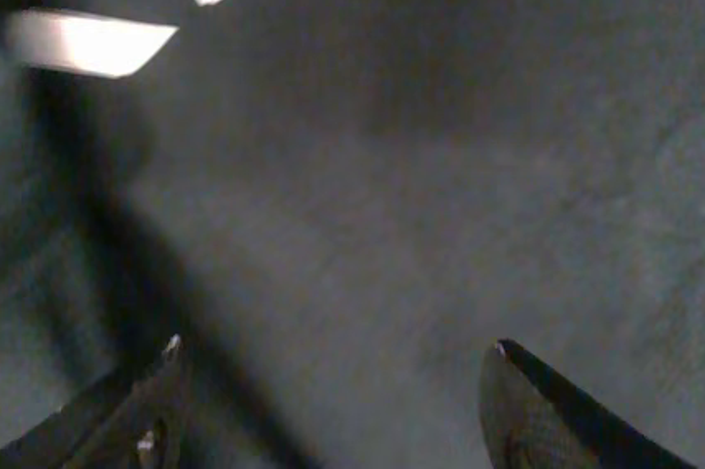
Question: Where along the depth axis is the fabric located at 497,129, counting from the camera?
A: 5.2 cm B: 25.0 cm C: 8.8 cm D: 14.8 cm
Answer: D

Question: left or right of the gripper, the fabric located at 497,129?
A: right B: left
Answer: A

